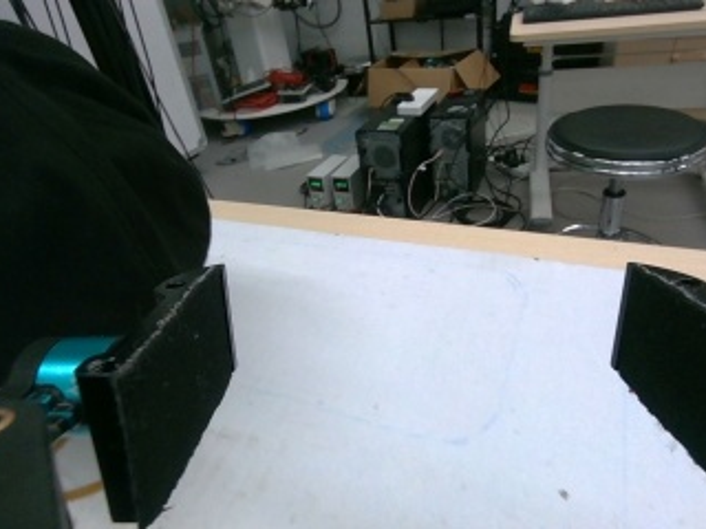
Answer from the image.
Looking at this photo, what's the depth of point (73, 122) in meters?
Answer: 0.22 m.
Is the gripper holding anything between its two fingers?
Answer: No, the space between them is empty.
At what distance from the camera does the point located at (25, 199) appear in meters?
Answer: 0.20 m.
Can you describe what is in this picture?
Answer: Two black gripper fingers are held over a mostly bare white tabletop, with a round black stool, a cardboard box, computer towers and tangled cables in the room behind it.
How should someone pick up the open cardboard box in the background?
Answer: Support it from underneath, not by its flaps.
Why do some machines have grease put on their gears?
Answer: Grease reduces friction and wear where the gear teeth rub together.
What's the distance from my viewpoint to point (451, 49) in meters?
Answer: 3.06 m.
